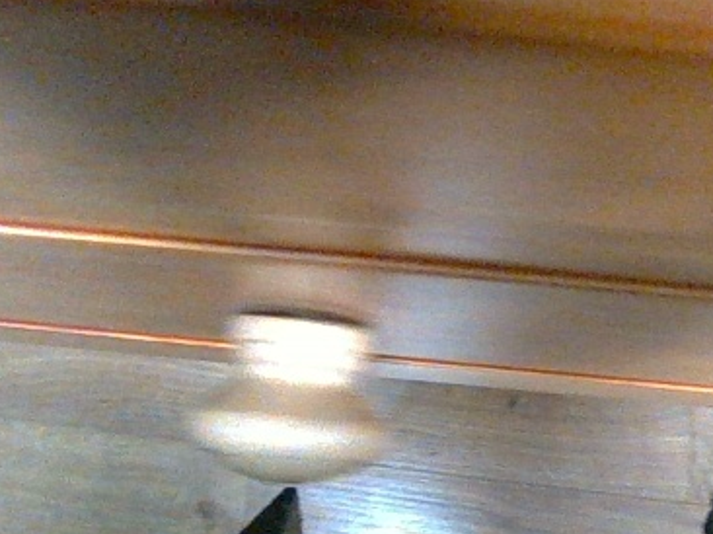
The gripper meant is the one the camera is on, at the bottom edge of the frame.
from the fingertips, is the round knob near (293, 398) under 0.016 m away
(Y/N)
N
